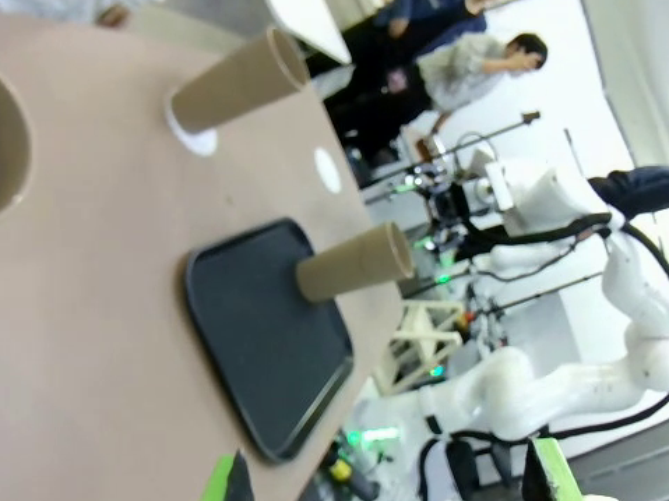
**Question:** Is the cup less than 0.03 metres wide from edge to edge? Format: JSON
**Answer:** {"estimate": false}

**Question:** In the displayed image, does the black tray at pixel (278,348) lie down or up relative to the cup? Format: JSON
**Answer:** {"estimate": "down"}

